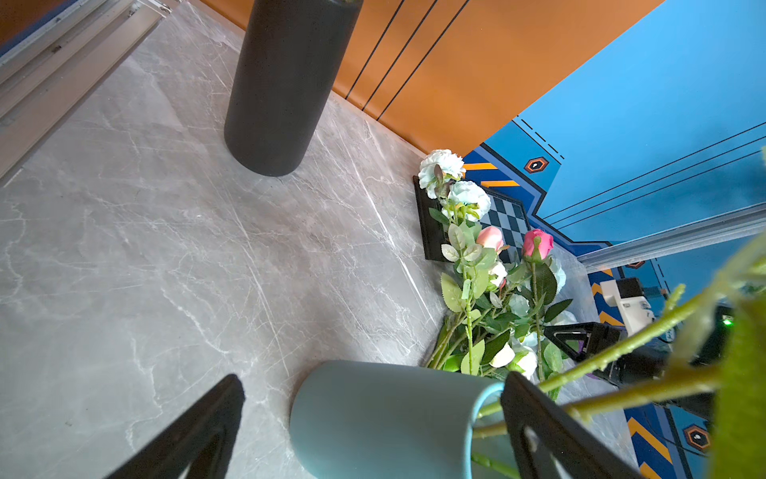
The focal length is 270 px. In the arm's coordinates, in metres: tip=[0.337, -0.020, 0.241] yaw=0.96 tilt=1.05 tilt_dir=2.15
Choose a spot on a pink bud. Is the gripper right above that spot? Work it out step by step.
Pink bud: at (490, 236)
Going straight down, the gripper lands at: (250, 383)
Offset right in the picture: about 0.315 m
Offset up in the picture: about 0.200 m
Picture right, in the arm's axes = (cos(yaw), sin(yaw)) = (cos(0.96), sin(0.96)) = (0.574, 0.819)
Picture up, in the arm's axes = (-sin(yaw), cos(yaw)) = (-0.819, 0.574)
Move = offset right * picture right + offset up * picture up = 0.315 * (0.574, 0.819) + 0.200 * (-0.819, 0.574) = (0.017, 0.373) m
Goal = tip + move = (0.337, -0.020) + (0.017, 0.373) = (0.354, 0.353) m
Length of the move = sqrt(0.017^2 + 0.373^2) = 0.373 m
Lined up (within 0.02 m)? 0.373 >= 0.02, so no
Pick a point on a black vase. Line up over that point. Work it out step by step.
Black vase: at (299, 32)
Going straight down, the gripper lands at: (250, 383)
Offset right in the picture: about -0.043 m (measured parallel to the ground, though from here the point appears right of the landing spot)
Offset up in the picture: about 0.230 m
Picture right, in the arm's axes = (cos(yaw), sin(yaw)) = (cos(0.96), sin(0.96)) = (0.574, 0.819)
Picture up, in the arm's axes = (-sin(yaw), cos(yaw)) = (-0.819, 0.574)
Move = offset right * picture right + offset up * picture up = -0.043 * (0.574, 0.819) + 0.230 * (-0.819, 0.574) = (-0.213, 0.097) m
Goal = tip + move = (0.337, -0.020) + (-0.213, 0.097) = (0.124, 0.077) m
Length of the move = sqrt((-0.213)^2 + 0.097^2) = 0.234 m
Already lined up (within 0.02 m)? 0.234 >= 0.02, so no
